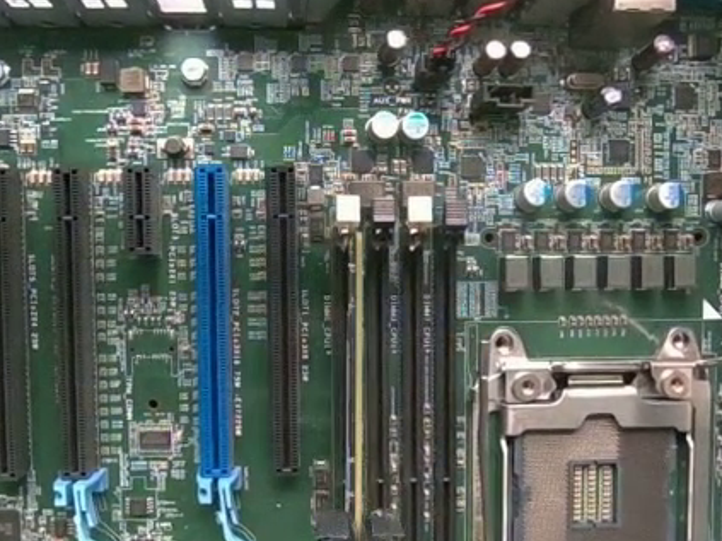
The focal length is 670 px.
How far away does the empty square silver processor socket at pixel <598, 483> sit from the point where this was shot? 0.212m
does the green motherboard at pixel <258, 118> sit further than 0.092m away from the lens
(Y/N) Y
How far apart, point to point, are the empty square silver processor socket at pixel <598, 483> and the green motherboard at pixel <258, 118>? 0.155m
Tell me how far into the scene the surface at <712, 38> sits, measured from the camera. 0.219m
